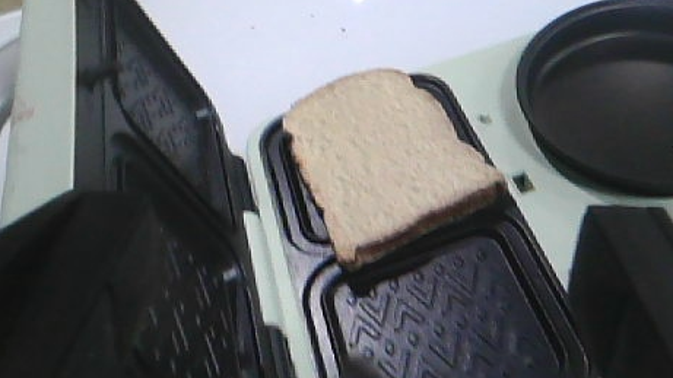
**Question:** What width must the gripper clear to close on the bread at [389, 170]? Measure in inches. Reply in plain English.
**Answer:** Maybe 3.8 inches.

